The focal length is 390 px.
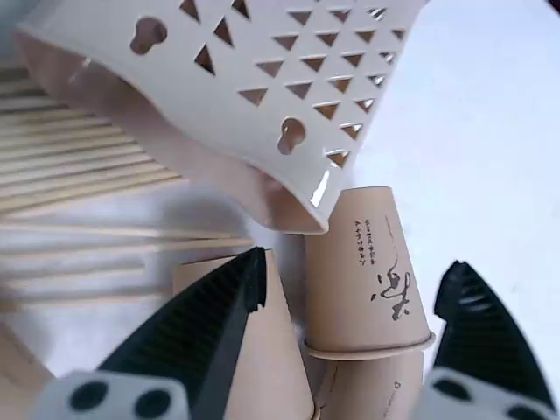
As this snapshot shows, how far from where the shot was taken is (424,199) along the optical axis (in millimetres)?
292

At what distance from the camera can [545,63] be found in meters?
0.358

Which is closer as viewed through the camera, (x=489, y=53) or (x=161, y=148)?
(x=161, y=148)

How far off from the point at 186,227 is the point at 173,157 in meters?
0.040

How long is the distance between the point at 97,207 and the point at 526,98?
0.349 metres

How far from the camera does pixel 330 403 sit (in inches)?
8.61

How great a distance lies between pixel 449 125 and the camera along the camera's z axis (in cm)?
30.7

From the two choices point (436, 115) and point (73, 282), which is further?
point (436, 115)

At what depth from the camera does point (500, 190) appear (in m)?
0.322

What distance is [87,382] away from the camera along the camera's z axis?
7.5cm

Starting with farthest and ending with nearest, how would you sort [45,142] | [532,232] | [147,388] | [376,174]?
[532,232]
[376,174]
[45,142]
[147,388]

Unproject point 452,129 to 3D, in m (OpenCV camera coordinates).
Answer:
(0.128, -0.063, 0.308)

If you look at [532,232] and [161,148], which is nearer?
[161,148]

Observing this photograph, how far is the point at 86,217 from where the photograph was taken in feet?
0.695

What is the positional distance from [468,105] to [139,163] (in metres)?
0.253

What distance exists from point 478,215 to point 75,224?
280mm

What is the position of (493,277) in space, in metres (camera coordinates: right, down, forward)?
(0.161, 0.053, 0.311)

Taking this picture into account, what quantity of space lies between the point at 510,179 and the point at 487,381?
293 millimetres

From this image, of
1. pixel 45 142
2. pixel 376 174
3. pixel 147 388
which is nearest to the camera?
pixel 147 388

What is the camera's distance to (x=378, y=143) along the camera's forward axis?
281 millimetres

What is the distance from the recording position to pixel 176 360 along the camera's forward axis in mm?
86

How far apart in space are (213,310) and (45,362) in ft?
0.497

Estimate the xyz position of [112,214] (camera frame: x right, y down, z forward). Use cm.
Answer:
(-9.6, 0.2, 21.7)
